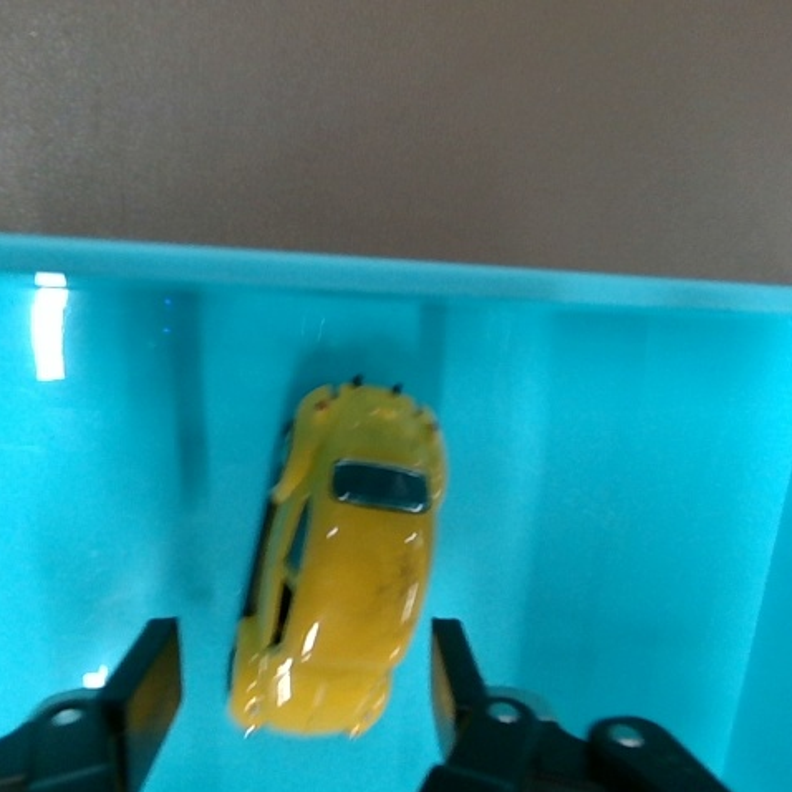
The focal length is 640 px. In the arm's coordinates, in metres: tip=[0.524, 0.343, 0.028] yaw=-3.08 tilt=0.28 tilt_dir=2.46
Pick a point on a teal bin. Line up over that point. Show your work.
Teal bin: pixel (638, 499)
Where the gripper would land: (304, 647)
Error right in the picture ≈ 0.119 m
Error up in the picture ≈ 0.014 m
Picture right, in the arm's axes = (cos(yaw), sin(yaw)) = (cos(-3.08), sin(-3.08)) = (-0.998, -0.062)
Picture up, in the arm's axes = (-sin(yaw), cos(yaw)) = (0.062, -0.998)
Move = error right * picture right + error up * picture up = 0.119 * (-0.998, -0.062) + 0.014 * (0.062, -0.998) = (-0.118, -0.021) m
New position = tip + move = (0.524, 0.343) + (-0.118, -0.021) = (0.406, 0.322) m
Length of the move = sqrt((-0.118)^2 + (-0.021)^2) = 0.120 m
Lined up before moving (within 0.02 m)? 0.120 >= 0.02, so no
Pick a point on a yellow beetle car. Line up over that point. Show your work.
Yellow beetle car: pixel (343, 565)
Where the gripper would land: (304, 647)
Error right in the picture ≈ 0.011 m
Error up in the picture ≈ 0.024 m
Picture right, in the arm's axes = (cos(yaw), sin(yaw)) = (cos(-3.08), sin(-3.08)) = (-0.998, -0.062)
Picture up, in the arm's axes = (-sin(yaw), cos(yaw)) = (0.062, -0.998)
Move = error right * picture right + error up * picture up = 0.011 * (-0.998, -0.062) + 0.024 * (0.062, -0.998) = (-0.009, -0.025) m
New position = tip + move = (0.524, 0.343) + (-0.009, -0.025) = (0.515, 0.318) m
Length of the move = sqrt((-0.009)^2 + (-0.025)^2) = 0.027 m
Lined up before moving (within 0.02 m)? 0.027 >= 0.02, so no
